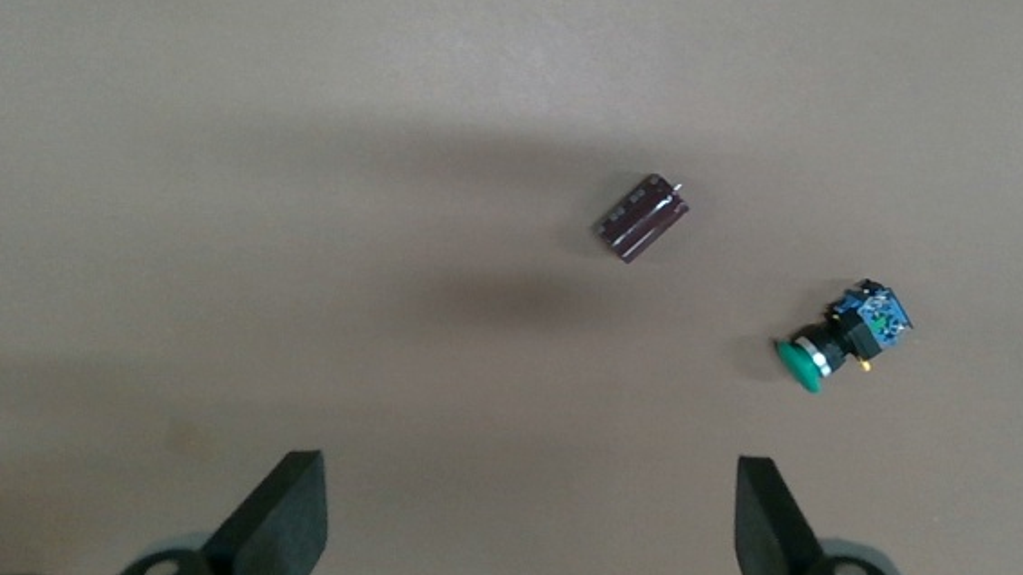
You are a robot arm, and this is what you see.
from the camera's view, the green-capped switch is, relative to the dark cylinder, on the right.
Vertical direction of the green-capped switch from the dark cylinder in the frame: down
